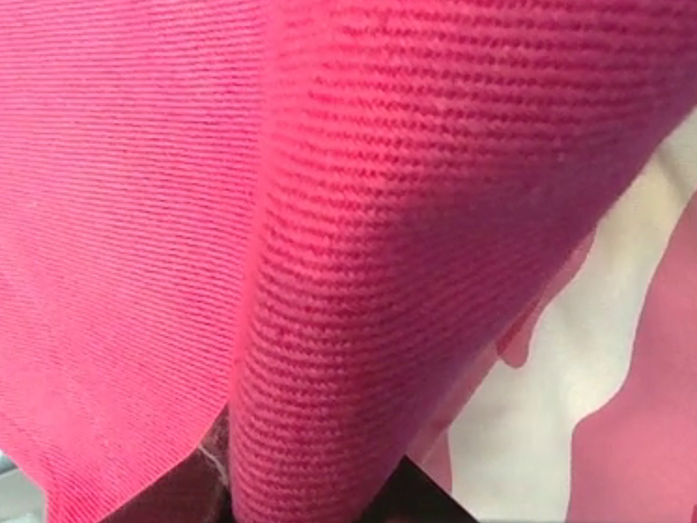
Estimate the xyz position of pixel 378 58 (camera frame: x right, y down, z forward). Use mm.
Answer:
(2, -16, 67)

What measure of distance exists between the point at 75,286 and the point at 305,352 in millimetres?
132

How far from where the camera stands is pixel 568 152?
70 mm

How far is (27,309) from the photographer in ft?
0.677

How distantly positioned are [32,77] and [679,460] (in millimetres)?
208

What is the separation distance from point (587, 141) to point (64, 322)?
0.527 feet

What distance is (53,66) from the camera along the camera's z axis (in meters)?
0.181

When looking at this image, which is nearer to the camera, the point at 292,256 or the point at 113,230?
the point at 292,256

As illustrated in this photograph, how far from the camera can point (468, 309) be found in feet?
0.263

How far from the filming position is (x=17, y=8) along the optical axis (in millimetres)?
182

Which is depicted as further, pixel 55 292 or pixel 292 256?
pixel 55 292

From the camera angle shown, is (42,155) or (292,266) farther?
(42,155)

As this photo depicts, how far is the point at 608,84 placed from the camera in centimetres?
6.6

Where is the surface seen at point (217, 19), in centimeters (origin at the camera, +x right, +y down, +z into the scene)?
(-2.5, -4.7, 16.0)

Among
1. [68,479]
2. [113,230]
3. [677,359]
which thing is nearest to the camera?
[113,230]

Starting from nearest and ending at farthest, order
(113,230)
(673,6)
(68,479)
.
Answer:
(673,6) → (113,230) → (68,479)

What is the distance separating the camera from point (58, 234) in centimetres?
19.3

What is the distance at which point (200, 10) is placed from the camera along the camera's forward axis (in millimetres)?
161

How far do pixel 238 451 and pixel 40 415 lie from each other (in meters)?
0.146

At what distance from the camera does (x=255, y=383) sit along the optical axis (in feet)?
0.269

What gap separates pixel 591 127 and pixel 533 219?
0.010 m

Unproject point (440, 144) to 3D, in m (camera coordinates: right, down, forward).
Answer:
(0.008, -0.010, 0.069)
